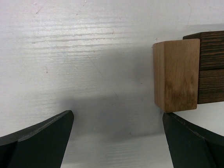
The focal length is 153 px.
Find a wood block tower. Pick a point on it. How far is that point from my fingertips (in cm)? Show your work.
Where the fingertips would meet: at (118, 113), depth ≈ 14.9 cm
Wood block tower: at (211, 74), depth ≈ 12.6 cm
Forward = object depth - fingertip depth = 12.6 - 14.9 = -2.3 cm
Right of the fingertips ≈ 7.8 cm
Down from the fingertips ≈ -3.5 cm
Total distance = √(forward² + right² + down²) = √((-2.3)² + 7.8² + (-3.5)²) = 8.9 cm
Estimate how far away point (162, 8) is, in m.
0.136
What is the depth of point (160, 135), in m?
0.168
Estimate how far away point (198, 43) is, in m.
0.118
